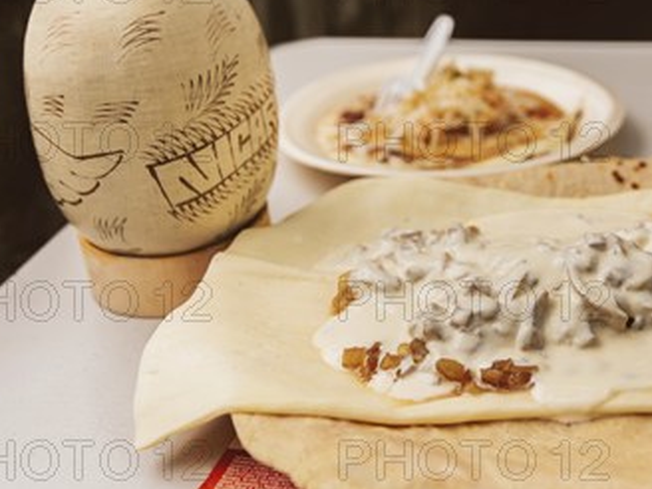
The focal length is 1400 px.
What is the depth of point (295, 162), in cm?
59.0
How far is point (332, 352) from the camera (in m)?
0.424
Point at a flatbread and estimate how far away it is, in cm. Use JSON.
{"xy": [629, 470], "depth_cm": 37.9}
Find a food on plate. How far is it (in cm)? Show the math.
Position in the image: (448, 124)
Endpoints: (319, 134), (577, 116)
Apparent size = √((577 − 319)² + (134 − 116)²) = 259 px
Actual size ≈ 11.2 cm
Depth = focal length × actual size / apparent size = 1400 × 11.2 / 259 = 60.5 cm
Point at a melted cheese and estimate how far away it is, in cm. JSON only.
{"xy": [629, 370], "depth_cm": 40.9}
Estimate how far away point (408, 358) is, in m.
0.415
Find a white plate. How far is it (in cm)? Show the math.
Position in the image: (507, 74)
Endpoints: (281, 122), (619, 106)
Apparent size = √((619 − 281)² + (122 − 106)²) = 338 px
Actual size ≈ 15.3 cm
Depth = focal length × actual size / apparent size = 1400 × 15.3 / 338 = 63.4 cm
